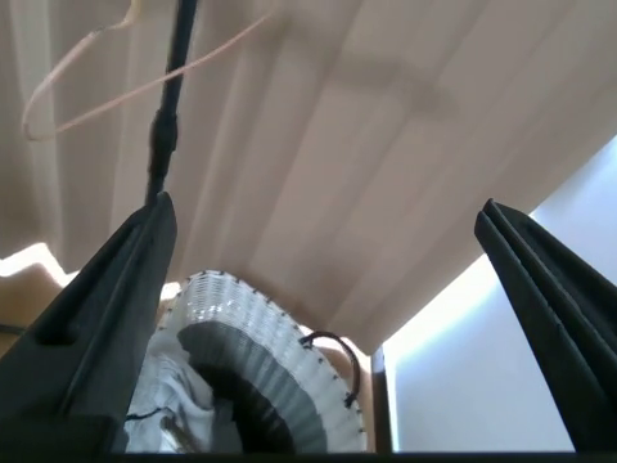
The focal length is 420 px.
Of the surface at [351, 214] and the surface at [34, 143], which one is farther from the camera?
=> the surface at [351, 214]
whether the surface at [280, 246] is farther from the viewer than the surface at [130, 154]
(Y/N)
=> Y
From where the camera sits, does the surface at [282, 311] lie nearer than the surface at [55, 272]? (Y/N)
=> Y
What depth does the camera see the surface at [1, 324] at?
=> approximately 97.1 cm
